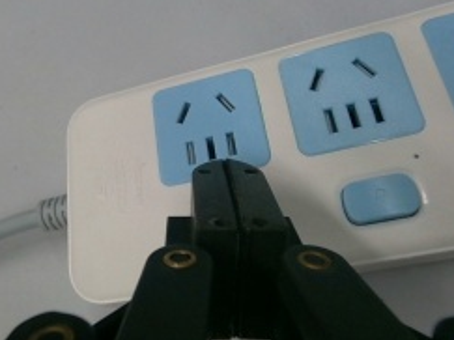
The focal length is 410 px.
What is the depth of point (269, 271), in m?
0.07
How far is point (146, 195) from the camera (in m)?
0.12
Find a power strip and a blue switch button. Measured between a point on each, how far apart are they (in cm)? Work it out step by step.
Power strip: at (402, 120), depth ≈ 11.1 cm
Blue switch button: at (382, 198), depth ≈ 10.5 cm
Offset across the image ≈ 2.3 cm
Depth offset = 11.1 − 10.5 = 0.6 cm
Straight-line distance = √(offset across the image² + depth offset²) = √(2.3² + 0.6²) = 2.4 cm
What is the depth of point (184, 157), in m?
0.13
